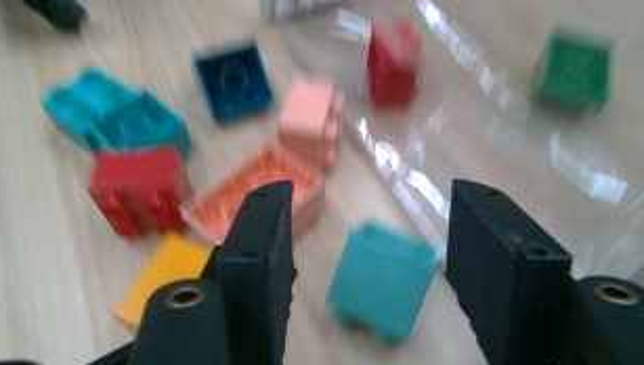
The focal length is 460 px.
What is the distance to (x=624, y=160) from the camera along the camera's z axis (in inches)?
8.69

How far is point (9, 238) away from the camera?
0.192 meters

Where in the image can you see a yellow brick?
(164,273)

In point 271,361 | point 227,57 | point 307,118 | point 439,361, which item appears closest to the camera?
point 271,361

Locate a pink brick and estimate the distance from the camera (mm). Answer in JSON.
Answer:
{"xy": [309, 120], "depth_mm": 191}

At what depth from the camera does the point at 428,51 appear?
0.269m

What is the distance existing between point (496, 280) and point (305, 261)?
0.119m

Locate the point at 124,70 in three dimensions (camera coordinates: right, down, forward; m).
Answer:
(-0.110, -0.063, 0.257)

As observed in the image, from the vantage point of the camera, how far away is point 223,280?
0.071m

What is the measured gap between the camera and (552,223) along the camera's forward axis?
199mm

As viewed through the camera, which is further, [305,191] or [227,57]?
[227,57]

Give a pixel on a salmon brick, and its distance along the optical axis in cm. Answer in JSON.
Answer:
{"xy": [223, 202], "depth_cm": 18.0}

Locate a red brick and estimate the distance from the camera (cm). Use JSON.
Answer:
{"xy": [139, 187], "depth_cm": 17.0}

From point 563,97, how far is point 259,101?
151mm

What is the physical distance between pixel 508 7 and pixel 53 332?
0.308 m

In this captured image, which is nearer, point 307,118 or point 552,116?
point 307,118

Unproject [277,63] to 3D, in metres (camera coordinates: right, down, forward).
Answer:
(-0.025, -0.067, 0.261)

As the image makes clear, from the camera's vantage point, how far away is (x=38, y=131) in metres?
0.228

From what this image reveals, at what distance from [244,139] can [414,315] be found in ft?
0.394

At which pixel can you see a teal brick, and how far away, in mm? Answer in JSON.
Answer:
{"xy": [380, 280], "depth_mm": 156}

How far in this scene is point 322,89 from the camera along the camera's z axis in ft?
0.664

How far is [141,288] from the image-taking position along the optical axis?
0.455 ft

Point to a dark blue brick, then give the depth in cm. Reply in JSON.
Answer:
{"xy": [235, 80], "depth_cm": 22.9}
